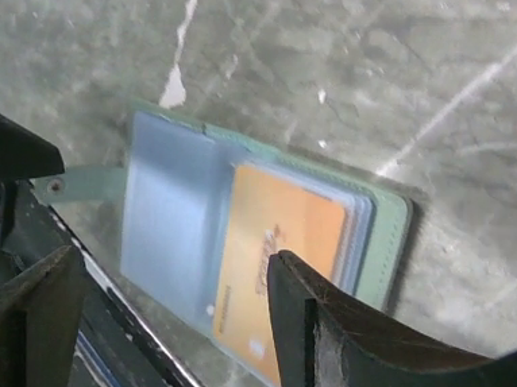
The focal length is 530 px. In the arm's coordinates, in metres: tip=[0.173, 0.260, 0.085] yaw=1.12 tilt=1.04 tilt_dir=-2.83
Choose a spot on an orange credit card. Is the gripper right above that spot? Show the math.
Orange credit card: pixel (274, 216)
Going straight down, the gripper lands at: (324, 216)
Offset right in the picture ≈ -0.022 m
Offset up in the picture ≈ -0.004 m
Picture right, in the arm's axes = (cos(yaw), sin(yaw)) = (cos(1.12), sin(1.12)) = (0.436, 0.900)
Picture up, in the arm's axes = (-sin(yaw), cos(yaw)) = (-0.900, 0.436)
Move = offset right · picture right + offset up · picture up = -0.022 · (0.436, 0.900) + (-0.004) · (-0.900, 0.436) = (-0.006, -0.022) m
Target = tip + move = (0.173, 0.260) + (-0.006, -0.022) = (0.167, 0.238) m
Distance to move = √((-0.006)² + (-0.022)²) = 0.023 m
Lined up (within 0.02 m)? 0.023 ≥ 0.02, so no
